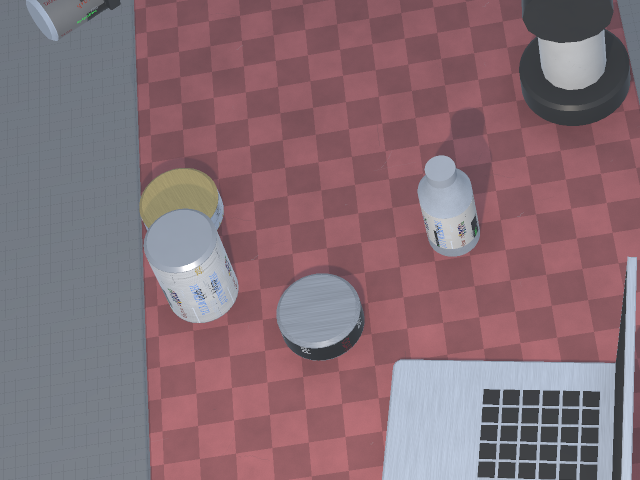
> Is the spot at column 135, row 303 at a shallower depth than the can seen at column 191, row 265?
No.
> Is the spot at column 119, row 145 at a shallower depth than the spot at column 196, row 318?
No.
> How far apart, point to point, are the spot at column 119, row 145 and the bottle seen at column 448, row 208?
~1.10 meters.
